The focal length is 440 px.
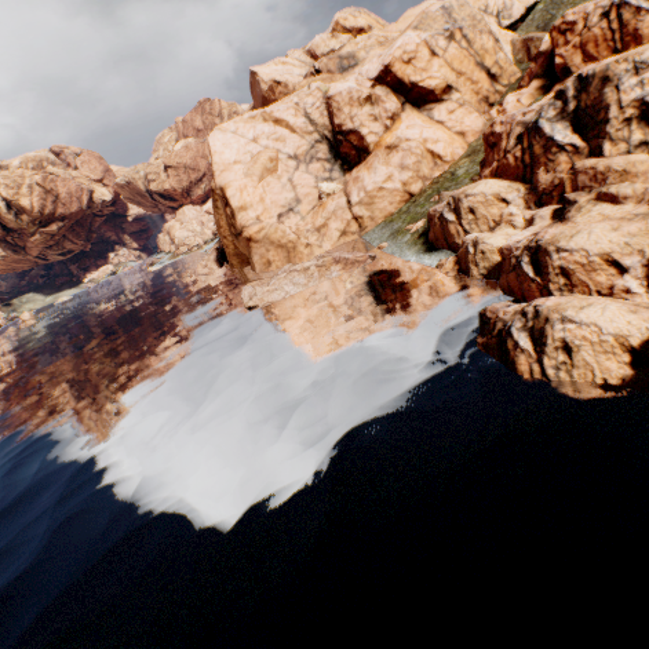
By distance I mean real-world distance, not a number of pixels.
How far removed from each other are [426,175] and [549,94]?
53.5 ft

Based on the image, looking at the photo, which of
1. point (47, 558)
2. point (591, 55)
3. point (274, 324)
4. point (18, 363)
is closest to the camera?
point (47, 558)

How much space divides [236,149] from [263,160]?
4382 millimetres

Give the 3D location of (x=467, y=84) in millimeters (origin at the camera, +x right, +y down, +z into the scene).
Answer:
(18998, -31960, 56720)

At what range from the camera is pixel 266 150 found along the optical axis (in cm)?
5880

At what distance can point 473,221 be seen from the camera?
31.0 m

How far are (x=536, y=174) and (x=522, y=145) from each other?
3.01 meters

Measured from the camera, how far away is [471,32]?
55904 mm

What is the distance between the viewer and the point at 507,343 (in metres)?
18.8

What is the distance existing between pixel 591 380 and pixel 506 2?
82099 millimetres

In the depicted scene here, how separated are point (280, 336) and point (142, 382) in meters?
11.4

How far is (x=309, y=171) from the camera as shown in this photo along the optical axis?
60436 millimetres

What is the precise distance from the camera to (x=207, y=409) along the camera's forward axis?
2530cm

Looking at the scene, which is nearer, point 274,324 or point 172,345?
point 274,324

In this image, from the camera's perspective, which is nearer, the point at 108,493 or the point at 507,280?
the point at 108,493

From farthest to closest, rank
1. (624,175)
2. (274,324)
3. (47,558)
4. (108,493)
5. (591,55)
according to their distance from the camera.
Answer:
(591,55) → (274,324) → (624,175) → (108,493) → (47,558)

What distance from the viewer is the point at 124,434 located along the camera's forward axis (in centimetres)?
2627

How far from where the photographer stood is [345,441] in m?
18.3

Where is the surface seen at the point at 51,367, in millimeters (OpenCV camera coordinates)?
(-31073, 4734, 49223)

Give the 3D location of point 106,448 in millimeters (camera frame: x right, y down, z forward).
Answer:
(-12515, 7005, 25460)

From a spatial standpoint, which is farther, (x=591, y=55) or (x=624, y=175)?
(x=591, y=55)

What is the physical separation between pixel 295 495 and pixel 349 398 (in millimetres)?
5688

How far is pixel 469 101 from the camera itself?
187 feet
